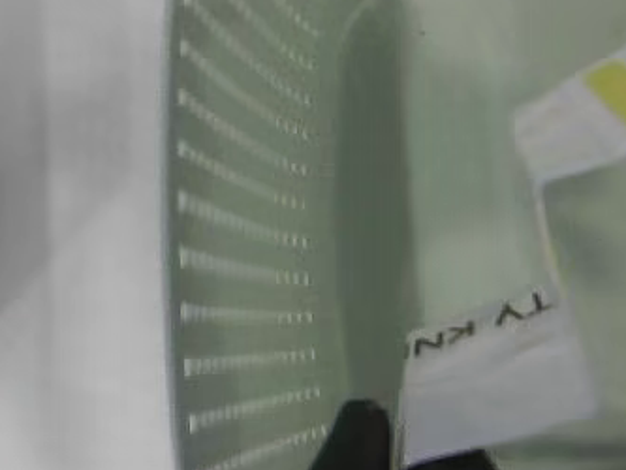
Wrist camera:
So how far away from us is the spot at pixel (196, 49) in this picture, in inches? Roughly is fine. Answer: It's roughly 8 in from the lens.
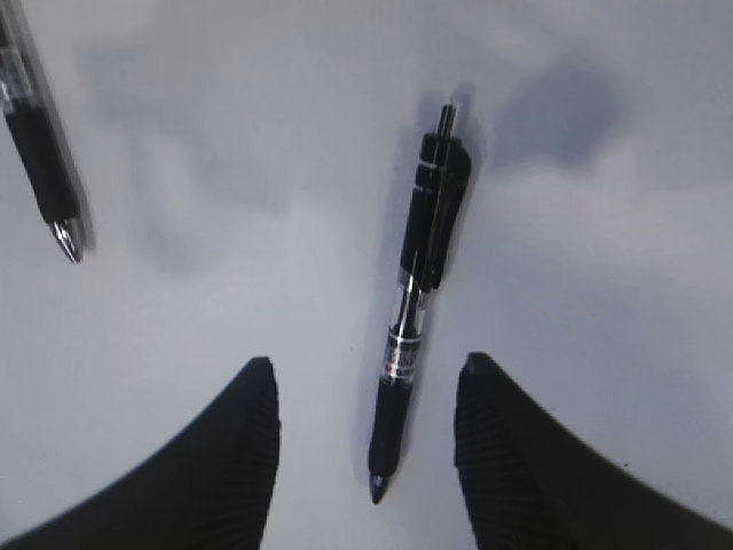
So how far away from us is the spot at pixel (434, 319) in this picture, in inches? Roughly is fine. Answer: It's roughly 8 in from the lens.
